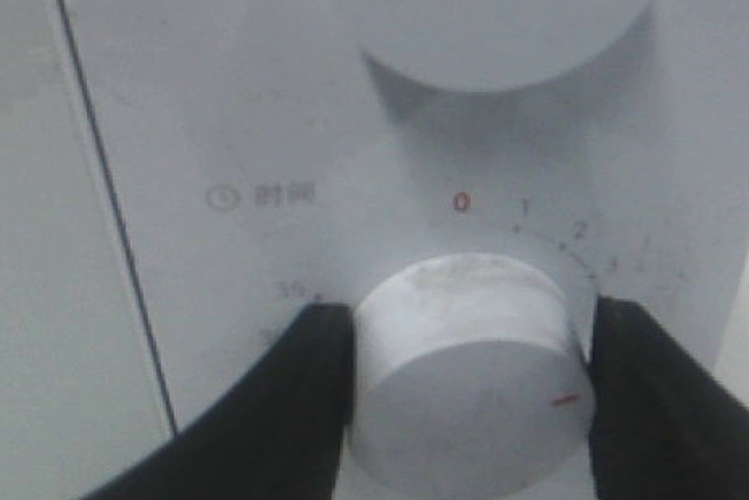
To touch the timer knob, the robot must shift its gripper 0 centimetres left, 1 centimetre up and 1 centimetre back.
